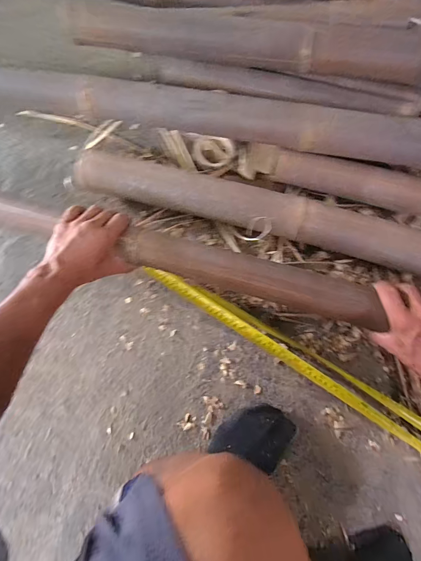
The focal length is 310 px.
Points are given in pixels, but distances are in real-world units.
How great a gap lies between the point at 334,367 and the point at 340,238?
0.730ft

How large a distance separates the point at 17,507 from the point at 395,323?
672 millimetres

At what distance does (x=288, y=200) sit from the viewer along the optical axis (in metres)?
0.524

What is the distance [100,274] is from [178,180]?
211 millimetres

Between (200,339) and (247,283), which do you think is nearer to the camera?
(247,283)

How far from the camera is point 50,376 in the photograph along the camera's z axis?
1.936ft

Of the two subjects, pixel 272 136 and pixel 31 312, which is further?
pixel 272 136

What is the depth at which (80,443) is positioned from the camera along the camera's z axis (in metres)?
0.568

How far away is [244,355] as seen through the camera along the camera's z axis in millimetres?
568

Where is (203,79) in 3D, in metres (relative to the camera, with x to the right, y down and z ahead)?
(-0.014, -0.419, 0.603)

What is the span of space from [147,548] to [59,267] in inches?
13.95

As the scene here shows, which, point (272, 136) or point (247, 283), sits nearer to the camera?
point (247, 283)

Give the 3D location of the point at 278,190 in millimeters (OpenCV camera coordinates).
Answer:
(139, -185, 603)

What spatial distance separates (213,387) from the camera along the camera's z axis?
0.564 meters

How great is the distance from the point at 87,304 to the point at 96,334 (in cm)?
6.1

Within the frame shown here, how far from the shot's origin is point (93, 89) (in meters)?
0.539

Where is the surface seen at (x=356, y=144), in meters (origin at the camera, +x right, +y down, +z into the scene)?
(0.249, -0.234, 0.498)

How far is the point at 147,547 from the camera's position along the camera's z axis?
0.501ft

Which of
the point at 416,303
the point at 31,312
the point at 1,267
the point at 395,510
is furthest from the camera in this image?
the point at 1,267

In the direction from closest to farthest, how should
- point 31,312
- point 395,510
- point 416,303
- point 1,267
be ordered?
point 31,312 < point 416,303 < point 395,510 < point 1,267

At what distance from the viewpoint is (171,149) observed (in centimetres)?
61.4

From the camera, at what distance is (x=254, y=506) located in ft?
0.564

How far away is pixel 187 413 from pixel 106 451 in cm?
15.2
